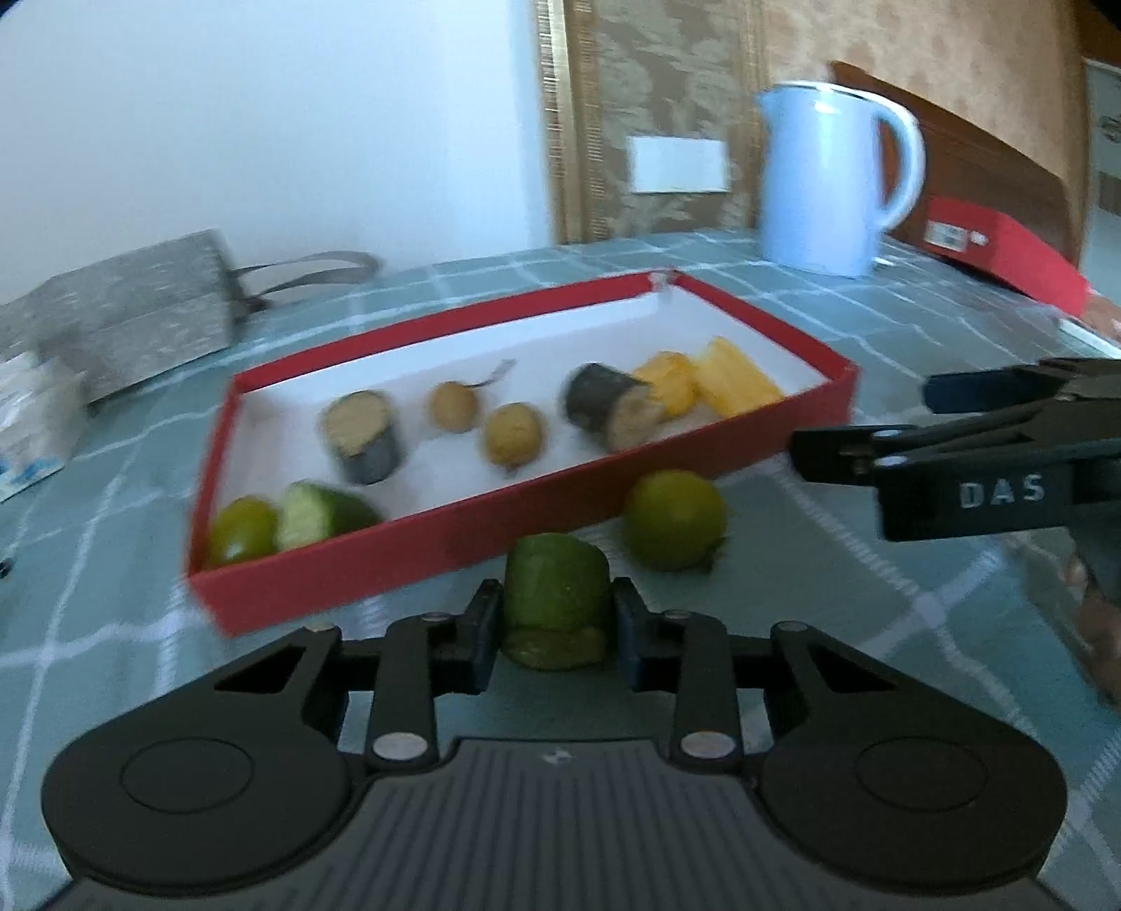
grip width for the round green fruit: 36 millimeters
more distant of the green fruit chunk / the round green fruit: The round green fruit
